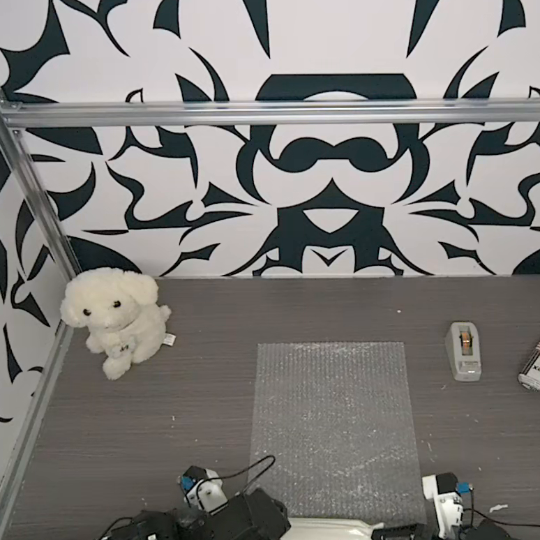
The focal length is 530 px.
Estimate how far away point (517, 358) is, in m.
1.068
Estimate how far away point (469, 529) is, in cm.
63.5
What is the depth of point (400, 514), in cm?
88.2
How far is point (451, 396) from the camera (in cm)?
104.1
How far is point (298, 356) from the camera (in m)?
1.084
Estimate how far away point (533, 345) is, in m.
1.086
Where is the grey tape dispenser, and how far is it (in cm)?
(465, 340), 105.7 cm
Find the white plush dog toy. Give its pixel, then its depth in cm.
(128, 324), 99.7 cm
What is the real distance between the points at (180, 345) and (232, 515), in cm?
61.0
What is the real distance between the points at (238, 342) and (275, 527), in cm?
58.3
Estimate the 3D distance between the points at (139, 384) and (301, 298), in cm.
42.3
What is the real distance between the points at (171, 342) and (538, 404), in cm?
74.9
